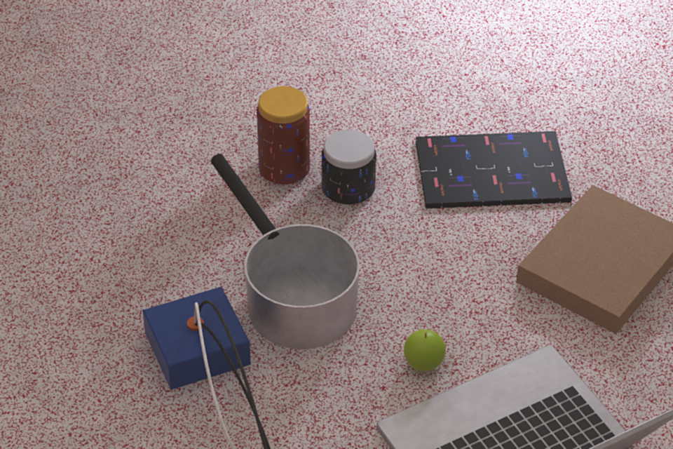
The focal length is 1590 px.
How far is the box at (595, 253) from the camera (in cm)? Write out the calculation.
True span ≈ 18.3 cm
Edges: (550, 230), (656, 285)
Span in the image = √((656 - 550)² + (285 - 230)²) = 119 px
Distance = focal length × true span / span in the image = 1590 × 18.3 / 119 = 244.5 cm
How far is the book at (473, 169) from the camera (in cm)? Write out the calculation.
True span ≈ 23.8 cm
Edges: (420, 172), (563, 166)
Span in the image = √((563 - 420)² + (172 - 166)²) = 143 px
Distance = focal length × true span / span in the image = 1590 × 23.8 / 143 = 264.6 cm
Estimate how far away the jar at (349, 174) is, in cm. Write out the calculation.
True span ≈ 11.9 cm
Edges: (349, 130), (349, 204)
Span in the image = 204 - 130 = 74 px
Distance = focal length × true span / span in the image = 1590 × 11.9 / 74 = 255.7 cm
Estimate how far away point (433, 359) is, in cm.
230.0
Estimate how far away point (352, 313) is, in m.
2.38
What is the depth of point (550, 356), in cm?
234.2
